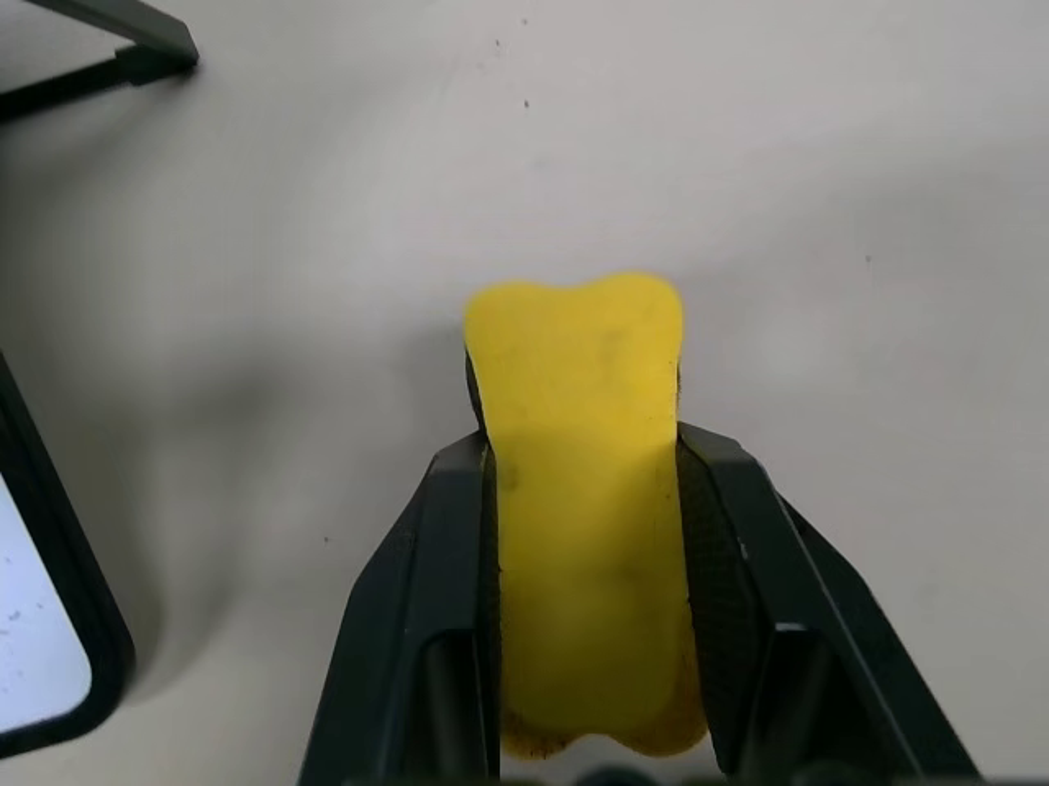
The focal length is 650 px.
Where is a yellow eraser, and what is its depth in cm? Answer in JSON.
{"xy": [582, 441], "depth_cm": 9.0}
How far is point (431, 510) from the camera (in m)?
0.072
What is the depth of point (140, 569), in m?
0.125
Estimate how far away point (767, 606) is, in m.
0.062
